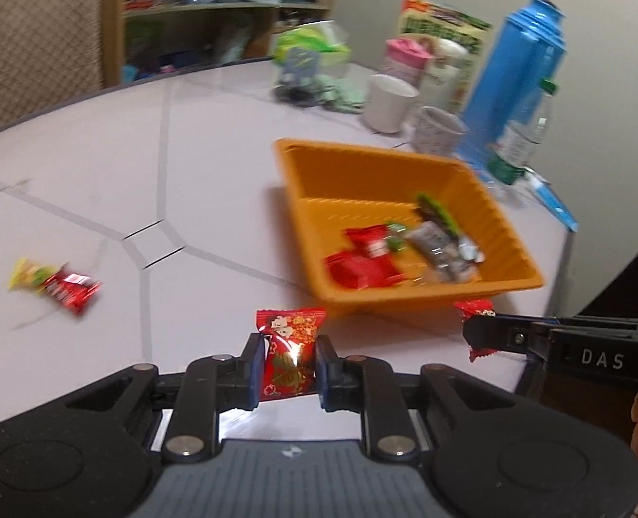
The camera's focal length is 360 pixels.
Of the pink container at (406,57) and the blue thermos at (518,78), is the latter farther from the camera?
No

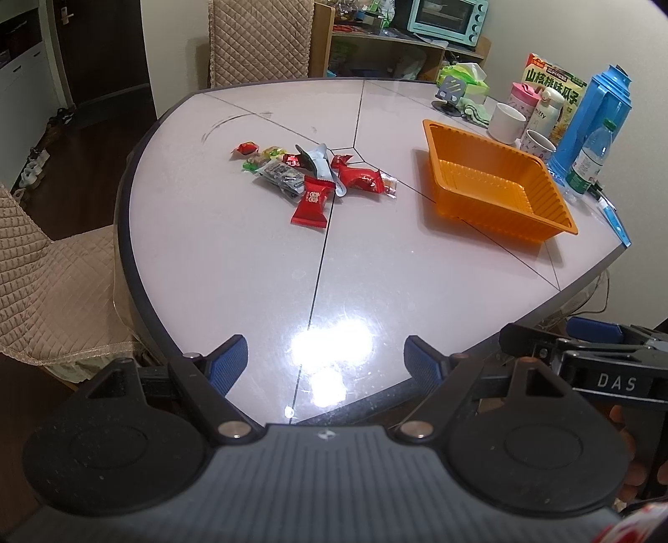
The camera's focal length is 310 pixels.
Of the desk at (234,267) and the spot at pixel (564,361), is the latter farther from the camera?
No

